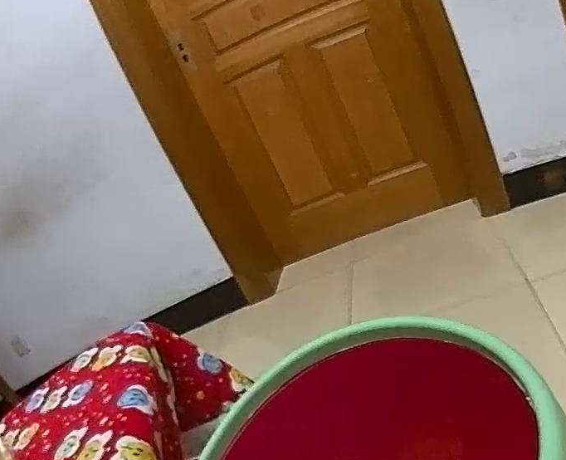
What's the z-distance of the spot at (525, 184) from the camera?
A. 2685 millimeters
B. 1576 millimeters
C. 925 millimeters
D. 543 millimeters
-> B. 1576 millimeters
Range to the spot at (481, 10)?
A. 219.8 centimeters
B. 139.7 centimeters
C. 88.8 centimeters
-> B. 139.7 centimeters
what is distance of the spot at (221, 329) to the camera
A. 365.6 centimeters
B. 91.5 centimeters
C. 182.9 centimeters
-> C. 182.9 centimeters
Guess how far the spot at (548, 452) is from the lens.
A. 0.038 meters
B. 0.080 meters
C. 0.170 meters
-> C. 0.170 meters
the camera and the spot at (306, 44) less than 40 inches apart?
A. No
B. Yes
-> A. No
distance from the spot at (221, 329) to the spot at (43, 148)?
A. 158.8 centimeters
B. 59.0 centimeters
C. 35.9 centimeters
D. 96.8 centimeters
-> D. 96.8 centimeters
